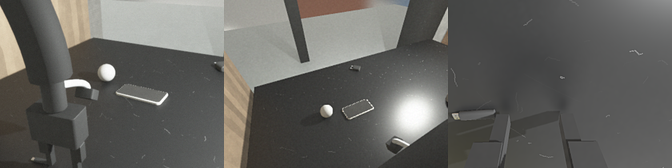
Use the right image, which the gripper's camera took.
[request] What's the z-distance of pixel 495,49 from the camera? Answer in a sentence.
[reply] Pixel 495,49 is at a depth of 9.6 centimetres.
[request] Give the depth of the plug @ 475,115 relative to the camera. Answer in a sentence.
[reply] The plug @ 475,115 appears at a camera distance of 12.5 centimetres.
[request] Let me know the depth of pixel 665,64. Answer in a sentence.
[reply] From the viewpoint of this photo, pixel 665,64 is 13.0 centimetres away.
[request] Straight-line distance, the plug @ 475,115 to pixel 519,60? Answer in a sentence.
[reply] As the crow flies, the plug @ 475,115 to pixel 519,60 is 7.1 centimetres.
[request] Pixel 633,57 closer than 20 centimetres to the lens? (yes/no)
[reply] yes
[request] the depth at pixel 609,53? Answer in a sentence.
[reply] Pixel 609,53 sits 11.5 centimetres from the camera.
